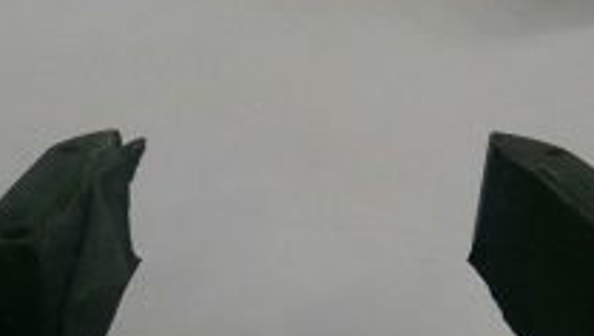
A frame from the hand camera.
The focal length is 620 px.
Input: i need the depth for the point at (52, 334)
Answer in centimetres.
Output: 7 cm
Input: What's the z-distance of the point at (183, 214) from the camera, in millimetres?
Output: 177 mm
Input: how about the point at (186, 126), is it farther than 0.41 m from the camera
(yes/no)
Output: No
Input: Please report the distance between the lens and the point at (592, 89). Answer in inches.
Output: 11 in
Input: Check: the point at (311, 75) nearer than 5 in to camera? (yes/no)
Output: No
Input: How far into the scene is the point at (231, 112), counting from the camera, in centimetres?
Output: 22 cm
